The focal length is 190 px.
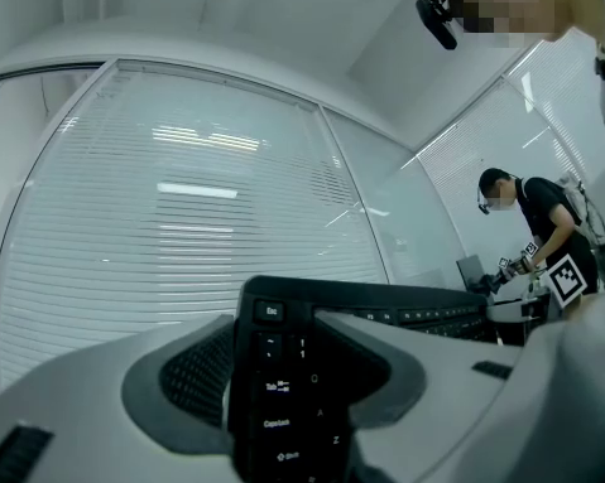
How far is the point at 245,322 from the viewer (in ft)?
0.341

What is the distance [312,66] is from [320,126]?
1.157 m

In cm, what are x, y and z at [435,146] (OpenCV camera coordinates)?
(137.0, -90.9, 162.9)

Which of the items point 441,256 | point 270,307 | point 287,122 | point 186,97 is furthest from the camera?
point 441,256

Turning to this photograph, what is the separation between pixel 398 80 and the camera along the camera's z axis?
1.655m

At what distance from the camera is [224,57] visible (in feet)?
2.629

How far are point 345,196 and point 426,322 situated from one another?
754 mm

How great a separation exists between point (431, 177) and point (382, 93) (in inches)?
45.99

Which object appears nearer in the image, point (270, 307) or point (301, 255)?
point (270, 307)

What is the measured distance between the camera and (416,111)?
1654mm

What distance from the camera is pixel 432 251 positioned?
1068mm

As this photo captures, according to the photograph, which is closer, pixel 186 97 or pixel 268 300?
pixel 268 300

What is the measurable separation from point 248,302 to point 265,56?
1.807 m

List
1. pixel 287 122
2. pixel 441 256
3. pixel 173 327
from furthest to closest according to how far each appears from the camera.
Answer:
1. pixel 441 256
2. pixel 287 122
3. pixel 173 327

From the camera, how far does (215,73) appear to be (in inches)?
28.15

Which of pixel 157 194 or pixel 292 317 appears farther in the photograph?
pixel 157 194

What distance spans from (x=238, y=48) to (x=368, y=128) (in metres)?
1.189

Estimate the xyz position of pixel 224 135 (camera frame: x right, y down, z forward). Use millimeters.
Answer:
(-291, -406, 616)

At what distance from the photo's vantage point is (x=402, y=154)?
1533mm

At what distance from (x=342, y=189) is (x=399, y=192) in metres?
0.523

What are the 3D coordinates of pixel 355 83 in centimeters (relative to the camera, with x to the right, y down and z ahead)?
(71.4, -188.2, 186.3)

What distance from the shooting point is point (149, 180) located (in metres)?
0.409

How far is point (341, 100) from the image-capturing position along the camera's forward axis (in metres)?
1.311
